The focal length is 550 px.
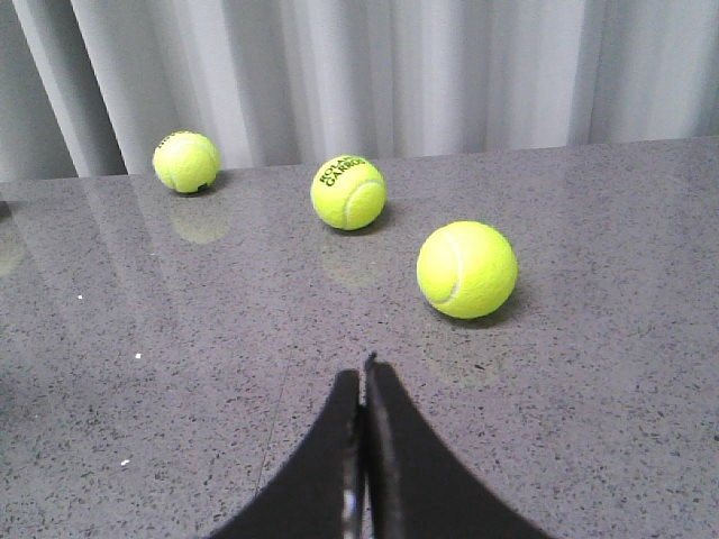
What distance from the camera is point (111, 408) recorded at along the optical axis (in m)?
0.346

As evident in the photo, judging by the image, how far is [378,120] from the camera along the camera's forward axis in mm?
669

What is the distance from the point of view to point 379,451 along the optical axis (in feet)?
0.277

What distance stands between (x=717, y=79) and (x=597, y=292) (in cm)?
38.1

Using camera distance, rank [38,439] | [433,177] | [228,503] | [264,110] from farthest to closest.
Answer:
[264,110] > [433,177] > [38,439] > [228,503]

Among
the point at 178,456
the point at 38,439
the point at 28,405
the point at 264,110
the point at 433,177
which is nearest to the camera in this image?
the point at 178,456

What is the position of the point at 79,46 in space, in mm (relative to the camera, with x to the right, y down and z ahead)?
(-320, -243, 645)

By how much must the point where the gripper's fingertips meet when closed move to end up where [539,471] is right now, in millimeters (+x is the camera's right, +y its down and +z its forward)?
(90, 76, 165)

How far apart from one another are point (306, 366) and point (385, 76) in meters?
0.399

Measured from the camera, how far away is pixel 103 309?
44.1 cm

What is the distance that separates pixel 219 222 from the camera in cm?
55.2

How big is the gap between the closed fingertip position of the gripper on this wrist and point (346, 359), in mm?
250

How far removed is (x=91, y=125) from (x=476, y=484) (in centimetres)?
73.0

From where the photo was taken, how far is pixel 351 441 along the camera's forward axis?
0.084 meters

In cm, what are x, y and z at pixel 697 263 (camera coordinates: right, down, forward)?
(25.6, 0.5, 41.9)

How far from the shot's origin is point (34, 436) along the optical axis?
1.093 ft

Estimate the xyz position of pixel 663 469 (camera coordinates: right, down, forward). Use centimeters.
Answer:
(15.2, 10.6, 27.6)

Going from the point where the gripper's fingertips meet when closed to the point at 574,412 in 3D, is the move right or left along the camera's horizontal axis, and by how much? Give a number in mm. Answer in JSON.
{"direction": "right", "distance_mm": 119}

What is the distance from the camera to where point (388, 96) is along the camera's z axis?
25.68 inches

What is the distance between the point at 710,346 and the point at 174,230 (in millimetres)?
453

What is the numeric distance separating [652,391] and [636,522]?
88 mm

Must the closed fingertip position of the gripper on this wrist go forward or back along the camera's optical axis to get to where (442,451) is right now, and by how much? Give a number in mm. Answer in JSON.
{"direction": "back", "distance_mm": 36}

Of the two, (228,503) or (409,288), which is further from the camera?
(409,288)

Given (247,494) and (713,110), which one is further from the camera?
(713,110)

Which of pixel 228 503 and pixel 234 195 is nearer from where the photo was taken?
pixel 228 503

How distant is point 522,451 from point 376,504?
0.226 metres

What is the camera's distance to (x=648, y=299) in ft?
1.273
